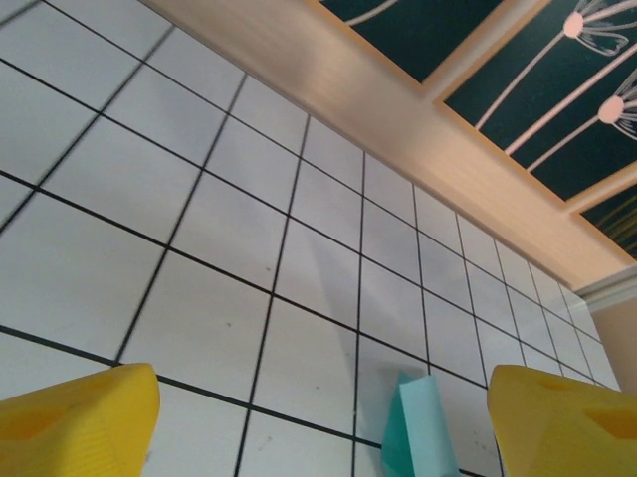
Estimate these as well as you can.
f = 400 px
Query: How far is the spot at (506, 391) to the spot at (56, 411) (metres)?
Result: approx. 0.090m
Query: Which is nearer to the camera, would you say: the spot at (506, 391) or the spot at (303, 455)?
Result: the spot at (506, 391)
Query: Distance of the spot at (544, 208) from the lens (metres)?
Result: approx. 0.688m
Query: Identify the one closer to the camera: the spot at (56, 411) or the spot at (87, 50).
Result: the spot at (56, 411)
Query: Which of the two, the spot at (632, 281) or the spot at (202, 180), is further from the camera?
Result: the spot at (632, 281)
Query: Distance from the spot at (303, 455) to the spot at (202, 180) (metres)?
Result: approx. 0.256m
